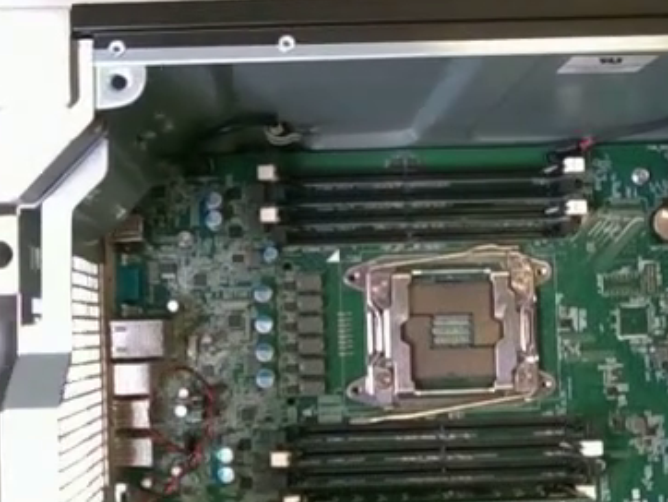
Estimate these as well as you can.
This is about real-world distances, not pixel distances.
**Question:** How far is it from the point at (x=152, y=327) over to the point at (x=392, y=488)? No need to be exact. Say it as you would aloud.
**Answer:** fourteen centimetres

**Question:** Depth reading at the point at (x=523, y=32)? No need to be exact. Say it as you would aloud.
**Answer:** twenty-two centimetres

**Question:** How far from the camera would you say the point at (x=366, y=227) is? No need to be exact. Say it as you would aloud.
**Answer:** thirty-six centimetres

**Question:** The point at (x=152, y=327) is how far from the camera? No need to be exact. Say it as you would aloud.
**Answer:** thirty-two centimetres

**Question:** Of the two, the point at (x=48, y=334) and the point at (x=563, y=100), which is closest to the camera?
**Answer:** the point at (x=48, y=334)

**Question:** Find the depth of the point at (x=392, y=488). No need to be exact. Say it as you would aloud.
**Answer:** thirty-five centimetres

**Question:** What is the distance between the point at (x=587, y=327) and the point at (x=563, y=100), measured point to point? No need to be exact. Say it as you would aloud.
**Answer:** twelve centimetres

